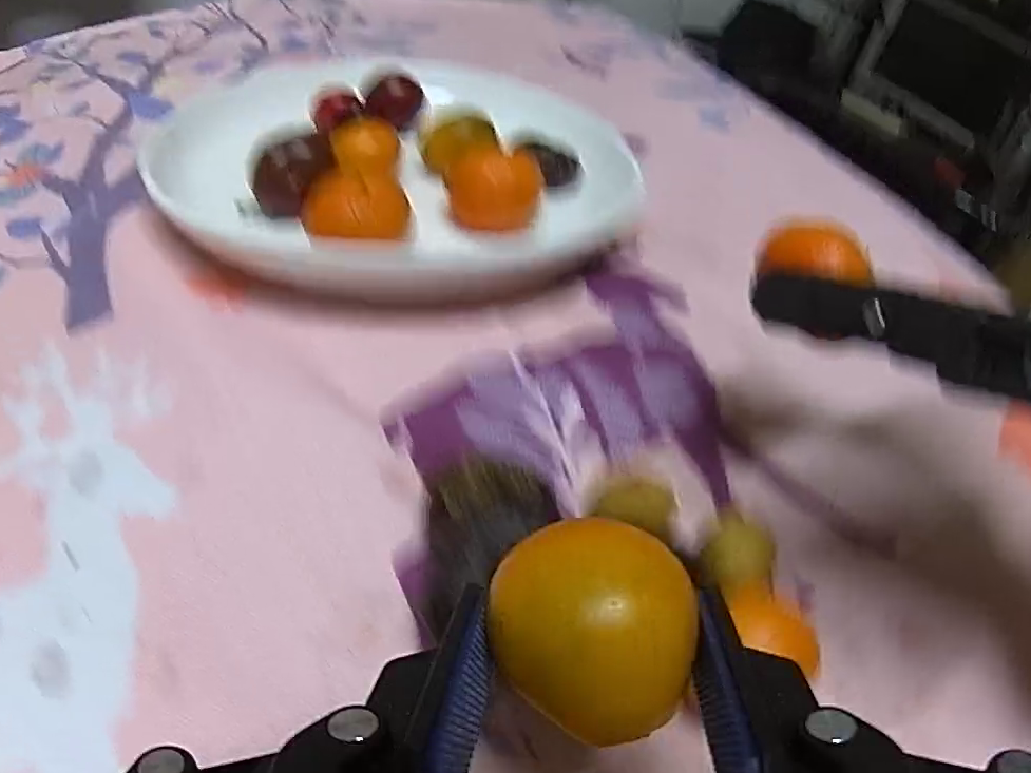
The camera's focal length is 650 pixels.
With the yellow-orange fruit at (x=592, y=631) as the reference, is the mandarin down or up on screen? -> up
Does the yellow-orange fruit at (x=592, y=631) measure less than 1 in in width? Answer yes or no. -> no
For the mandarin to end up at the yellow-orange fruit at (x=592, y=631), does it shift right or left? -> left
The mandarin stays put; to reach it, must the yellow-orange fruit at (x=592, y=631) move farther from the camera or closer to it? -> farther
